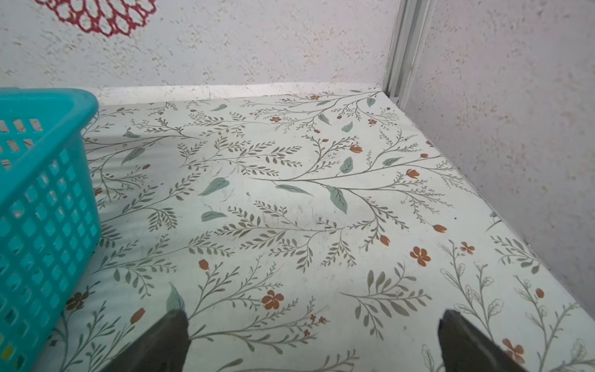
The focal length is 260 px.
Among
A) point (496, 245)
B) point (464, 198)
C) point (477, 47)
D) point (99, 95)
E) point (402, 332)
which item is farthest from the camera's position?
point (99, 95)

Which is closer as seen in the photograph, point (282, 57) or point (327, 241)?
point (327, 241)

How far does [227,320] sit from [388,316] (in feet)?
0.372

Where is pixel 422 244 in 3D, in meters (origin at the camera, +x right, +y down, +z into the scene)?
(0.112, 0.049, 0.223)

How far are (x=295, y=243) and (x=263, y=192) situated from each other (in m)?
0.069

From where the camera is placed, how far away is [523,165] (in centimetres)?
27.0

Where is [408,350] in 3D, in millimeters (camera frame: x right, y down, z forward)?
(73, 101, 167)

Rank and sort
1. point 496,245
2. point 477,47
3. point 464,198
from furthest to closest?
1. point 477,47
2. point 464,198
3. point 496,245

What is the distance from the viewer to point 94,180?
28.6 centimetres

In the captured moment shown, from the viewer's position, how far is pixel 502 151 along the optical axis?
0.294 metres

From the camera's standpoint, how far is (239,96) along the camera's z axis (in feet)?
1.496

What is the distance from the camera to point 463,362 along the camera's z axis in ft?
0.258

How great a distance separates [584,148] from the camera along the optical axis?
0.215m

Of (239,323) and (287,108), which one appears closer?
(239,323)

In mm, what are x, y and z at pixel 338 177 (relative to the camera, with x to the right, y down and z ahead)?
(47, -9, 286)

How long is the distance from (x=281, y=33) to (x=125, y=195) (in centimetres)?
31.9

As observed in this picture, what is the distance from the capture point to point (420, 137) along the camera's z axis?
0.341 meters

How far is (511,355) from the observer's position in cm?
16.2

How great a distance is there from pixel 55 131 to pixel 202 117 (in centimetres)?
23.2

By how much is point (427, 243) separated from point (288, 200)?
0.135 metres

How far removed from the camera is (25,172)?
0.132m

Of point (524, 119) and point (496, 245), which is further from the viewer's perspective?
point (524, 119)

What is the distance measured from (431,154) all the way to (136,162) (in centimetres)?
35.2
